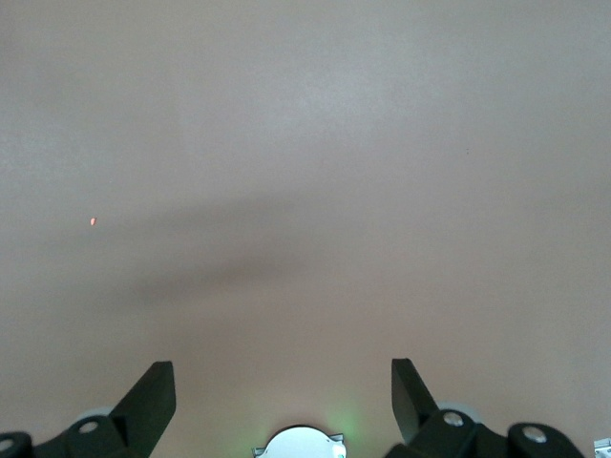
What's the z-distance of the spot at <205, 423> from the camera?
72.3 centimetres.
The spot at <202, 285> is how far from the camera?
65.8 centimetres.
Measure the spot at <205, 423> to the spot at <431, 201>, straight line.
60.6 centimetres.
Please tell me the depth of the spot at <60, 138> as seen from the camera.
58.8 centimetres.
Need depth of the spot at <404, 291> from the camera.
68.3 centimetres.
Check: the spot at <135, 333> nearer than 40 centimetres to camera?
No.
